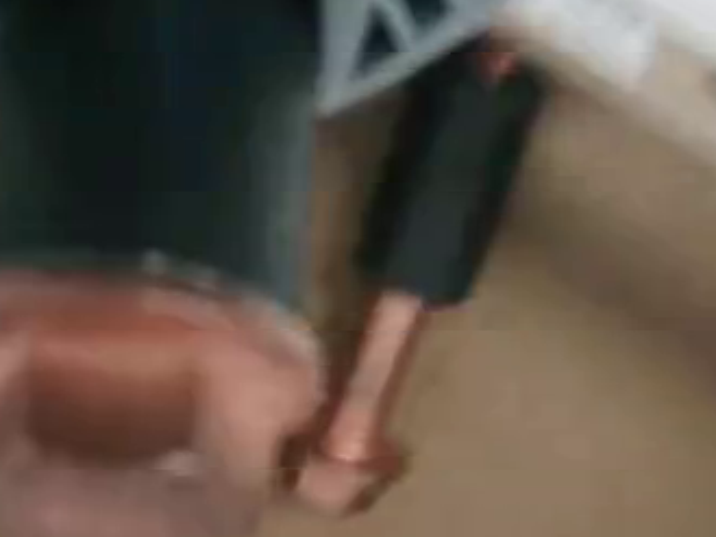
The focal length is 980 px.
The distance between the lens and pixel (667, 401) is 22.4 cm.
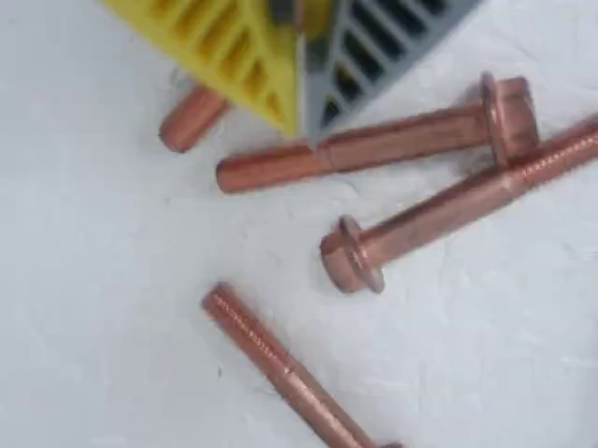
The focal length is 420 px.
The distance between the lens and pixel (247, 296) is 17.6 cm.
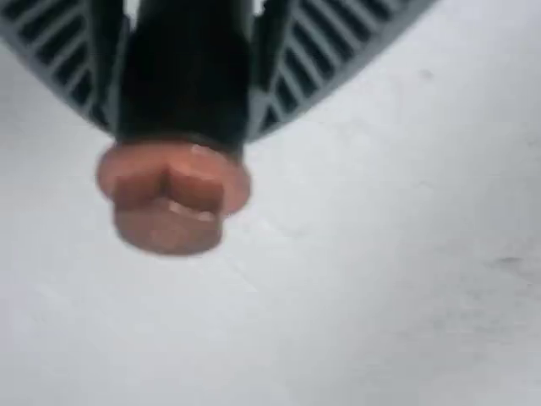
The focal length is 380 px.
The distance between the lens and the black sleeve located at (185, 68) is 10.3 cm.
